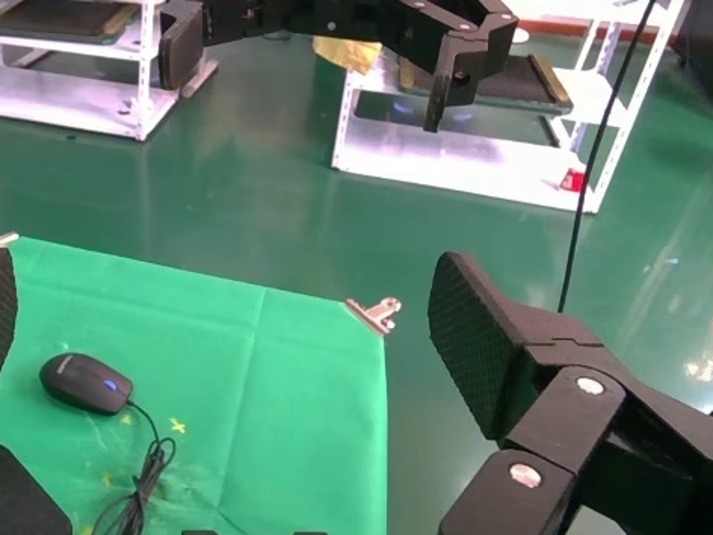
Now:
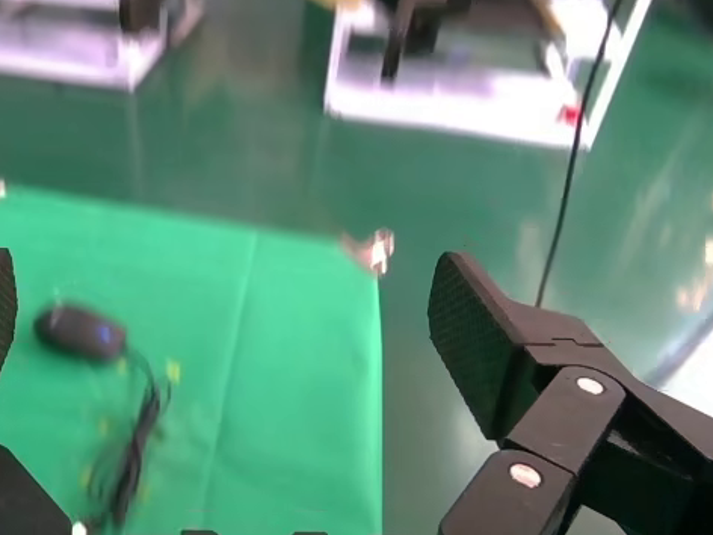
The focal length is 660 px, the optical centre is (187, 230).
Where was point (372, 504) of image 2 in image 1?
out of view
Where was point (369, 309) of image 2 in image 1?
[375, 368]
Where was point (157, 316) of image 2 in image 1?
[164, 370]
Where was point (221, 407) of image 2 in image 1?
[225, 464]
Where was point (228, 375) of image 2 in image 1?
[233, 432]
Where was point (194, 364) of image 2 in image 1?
[199, 422]
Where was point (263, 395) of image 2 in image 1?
[268, 454]
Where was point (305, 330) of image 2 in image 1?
[311, 389]
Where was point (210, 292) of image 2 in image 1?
[217, 347]
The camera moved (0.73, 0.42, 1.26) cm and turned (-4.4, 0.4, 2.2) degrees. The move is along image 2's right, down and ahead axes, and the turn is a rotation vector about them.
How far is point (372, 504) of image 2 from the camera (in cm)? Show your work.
Same point in image 1: out of view, so can't triangulate
Estimated depth ≈ 57.5 cm
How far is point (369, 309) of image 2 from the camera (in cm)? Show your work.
Same point in image 1: (375, 368)
Lens distortion: small
Without the rotation = (375, 368) rotated by (4.4, -0.4, -2.2) degrees = (372, 309)
Disparity in x = 372 - 369 = 3 px, too small to triangulate
Estimated depth ≈ 75.7 cm
